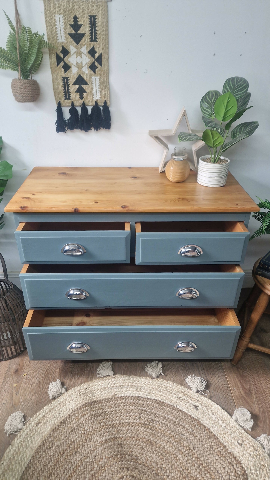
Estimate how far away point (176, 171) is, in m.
1.334
